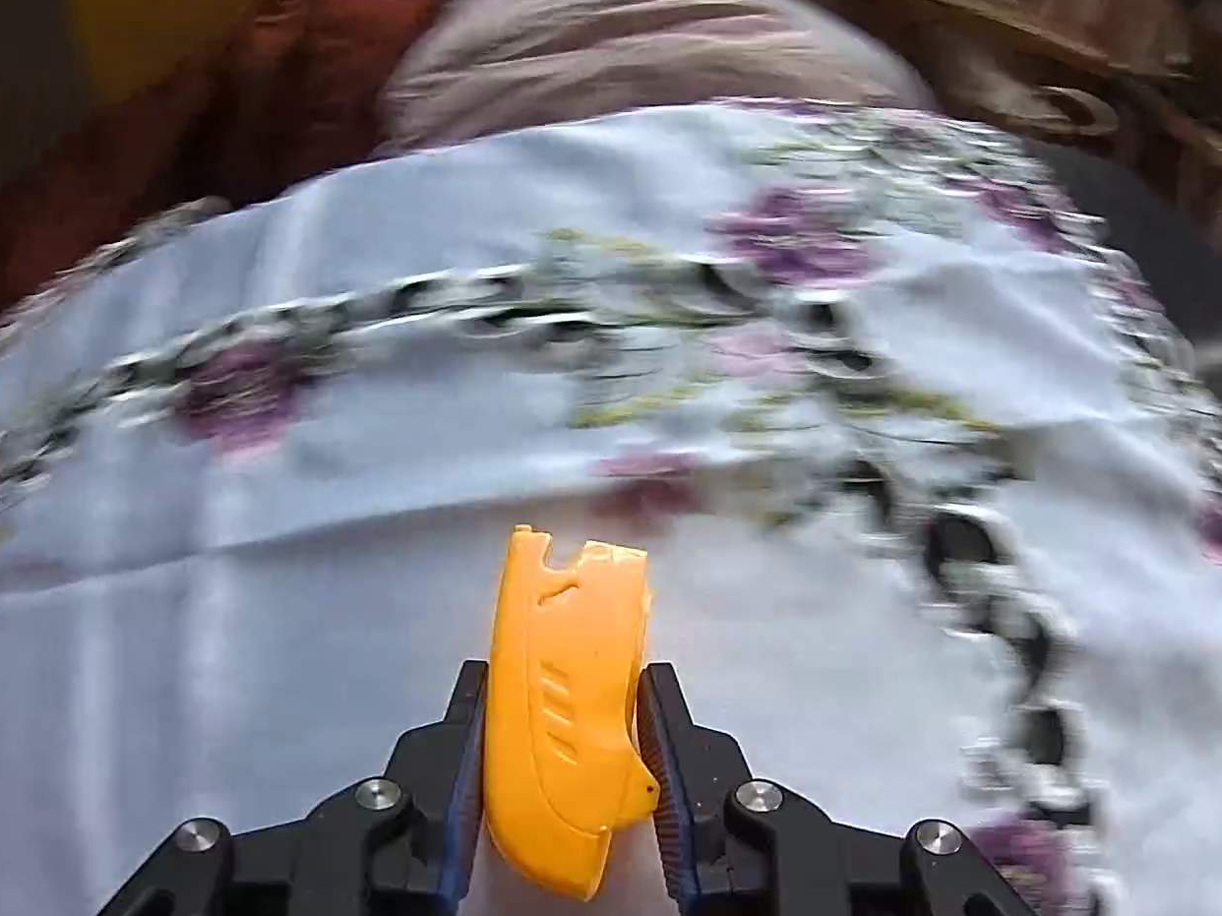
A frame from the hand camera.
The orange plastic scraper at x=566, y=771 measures 26 millimeters across.
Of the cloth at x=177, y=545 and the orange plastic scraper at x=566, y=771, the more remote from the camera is the cloth.
